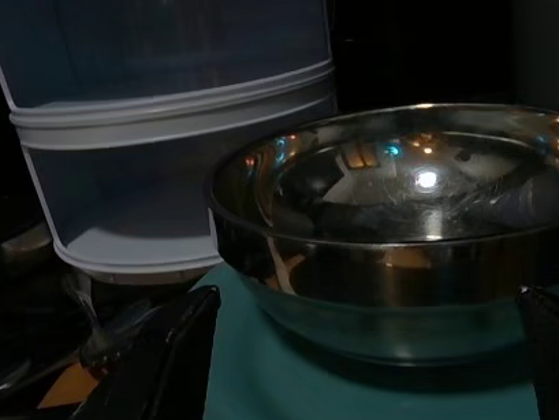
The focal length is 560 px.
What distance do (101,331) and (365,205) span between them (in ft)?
0.513

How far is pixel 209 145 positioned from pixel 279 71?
0.077 meters

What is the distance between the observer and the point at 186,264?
0.358 meters

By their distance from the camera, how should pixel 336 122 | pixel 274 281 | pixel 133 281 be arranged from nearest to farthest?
pixel 274 281 → pixel 336 122 → pixel 133 281

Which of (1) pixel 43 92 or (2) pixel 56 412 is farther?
(1) pixel 43 92

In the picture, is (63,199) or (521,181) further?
(63,199)

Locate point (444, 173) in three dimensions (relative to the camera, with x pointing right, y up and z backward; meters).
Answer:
(0.077, 0.017, -0.252)

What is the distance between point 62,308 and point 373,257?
25.5 centimetres

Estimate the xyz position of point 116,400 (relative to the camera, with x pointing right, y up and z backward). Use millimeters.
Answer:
(-22, -26, -75)

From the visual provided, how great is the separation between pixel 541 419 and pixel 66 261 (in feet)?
1.203

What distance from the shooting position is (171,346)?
0.280ft

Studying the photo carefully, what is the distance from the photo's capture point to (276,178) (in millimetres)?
266

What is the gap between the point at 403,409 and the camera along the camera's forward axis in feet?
0.563

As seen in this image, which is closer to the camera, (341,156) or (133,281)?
(341,156)

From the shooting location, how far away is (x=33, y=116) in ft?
1.226

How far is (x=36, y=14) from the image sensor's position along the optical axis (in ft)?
1.213

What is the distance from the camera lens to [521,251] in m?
0.146

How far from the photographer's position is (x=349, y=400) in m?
0.181

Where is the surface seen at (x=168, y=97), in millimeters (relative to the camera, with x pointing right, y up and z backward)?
(-64, 66, -337)

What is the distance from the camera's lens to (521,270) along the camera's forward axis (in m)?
0.148

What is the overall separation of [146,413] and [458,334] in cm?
11.5

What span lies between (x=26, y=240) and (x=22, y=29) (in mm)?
150

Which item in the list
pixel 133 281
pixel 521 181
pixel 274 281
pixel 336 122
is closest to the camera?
pixel 274 281
